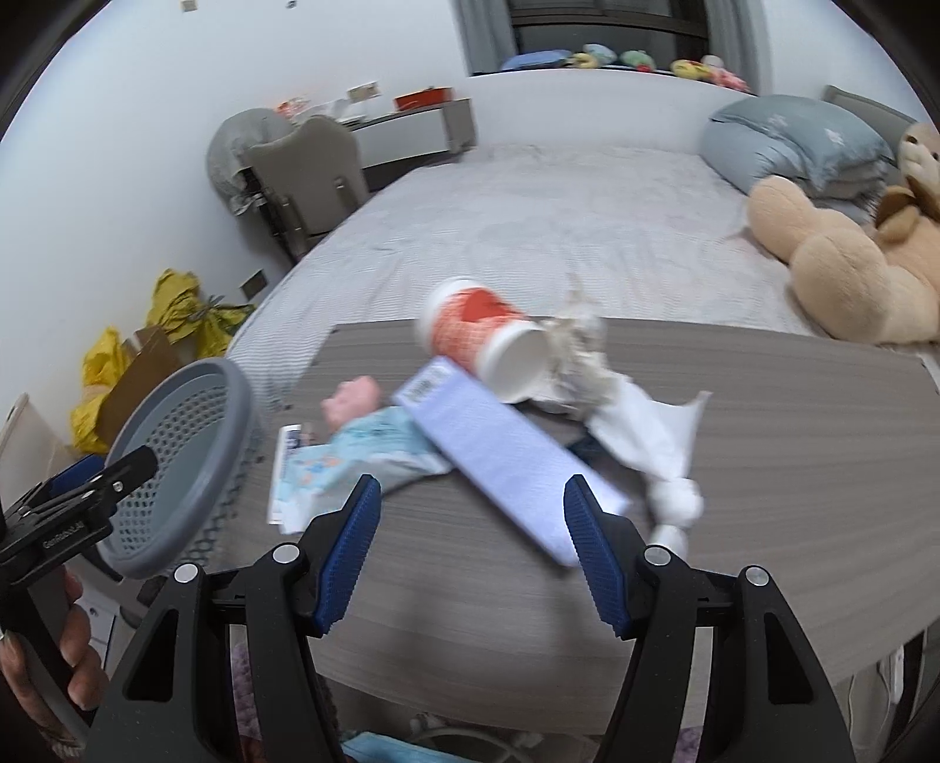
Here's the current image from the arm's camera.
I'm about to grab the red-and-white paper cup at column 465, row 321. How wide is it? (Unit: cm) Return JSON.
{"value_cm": 5}
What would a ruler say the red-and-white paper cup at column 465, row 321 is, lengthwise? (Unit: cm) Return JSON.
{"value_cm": 10}
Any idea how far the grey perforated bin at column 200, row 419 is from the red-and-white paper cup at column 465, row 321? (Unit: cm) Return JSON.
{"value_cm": 40}
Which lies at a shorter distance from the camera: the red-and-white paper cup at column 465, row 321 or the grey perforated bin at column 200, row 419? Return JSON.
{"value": "red-and-white paper cup"}
